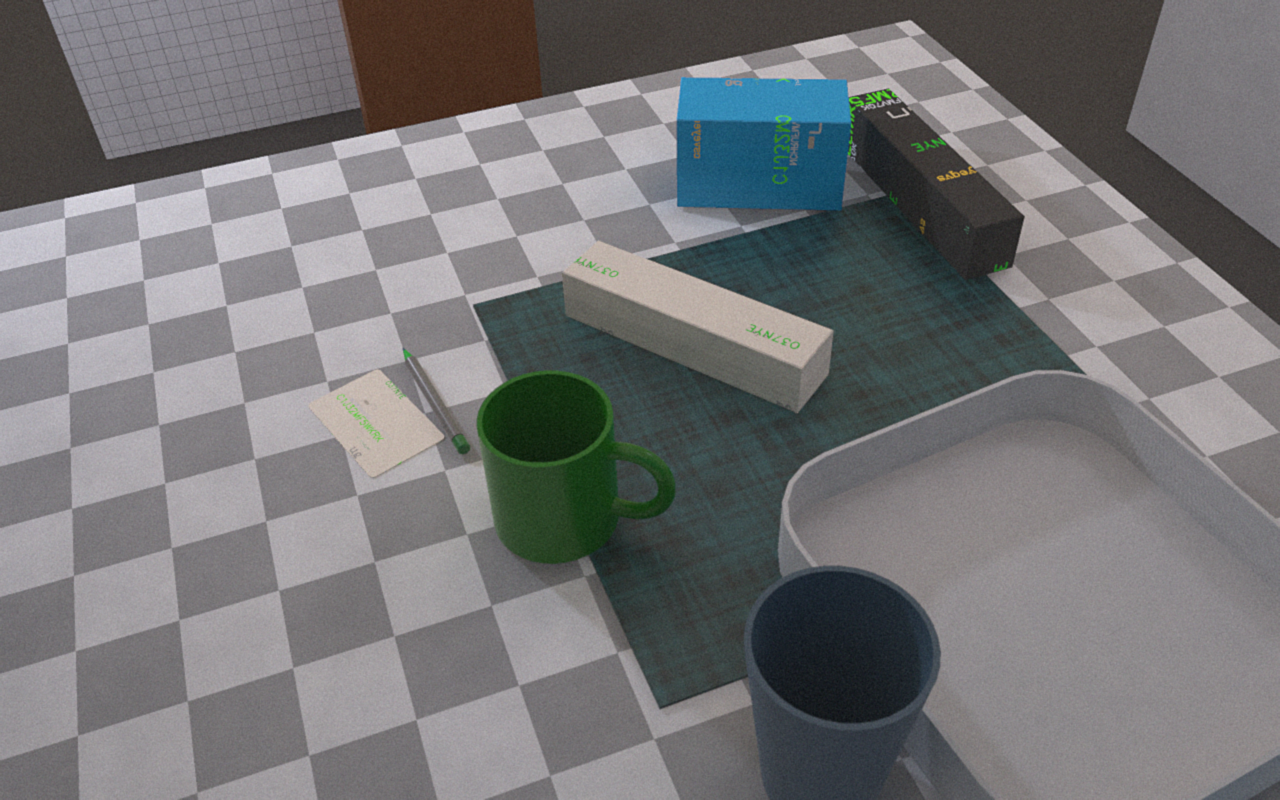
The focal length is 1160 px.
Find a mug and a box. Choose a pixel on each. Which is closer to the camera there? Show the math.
Mug: pixel (565, 490), depth ≈ 62.0 cm
Box: pixel (699, 325), depth ≈ 74.7 cm
Comparison: 62.0 < 74.7
Closer: mug
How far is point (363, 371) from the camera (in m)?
0.787
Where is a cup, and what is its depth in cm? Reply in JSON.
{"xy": [839, 675], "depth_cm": 55.8}
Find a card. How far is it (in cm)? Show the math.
Pixel: (375, 423)
Edges: (345, 448), (405, 396)
Size in the image = sqrt((405 - 345)^2 + (448 - 396)^2) = 79 px
Actual size ≈ 5.3 cm
Depth = focal length * actual size / size in the image = 1160 * 5.3 / 79 = 77.8 cm
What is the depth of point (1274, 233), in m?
1.862
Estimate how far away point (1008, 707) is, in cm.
58.4
